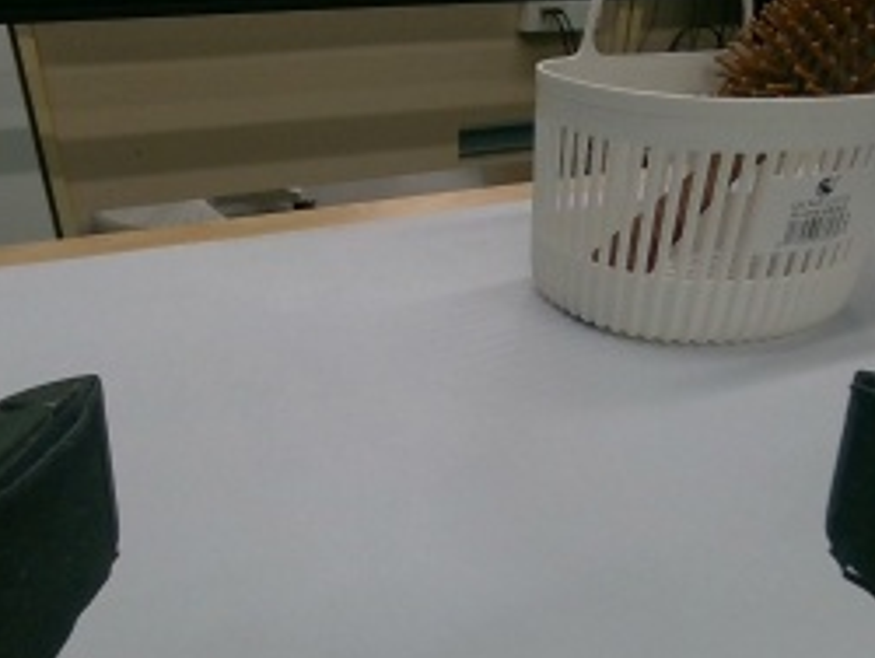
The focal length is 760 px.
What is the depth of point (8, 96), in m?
1.240
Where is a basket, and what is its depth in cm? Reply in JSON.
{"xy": [719, 201], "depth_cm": 28.3}
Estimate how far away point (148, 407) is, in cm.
28.2
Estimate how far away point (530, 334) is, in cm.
33.0
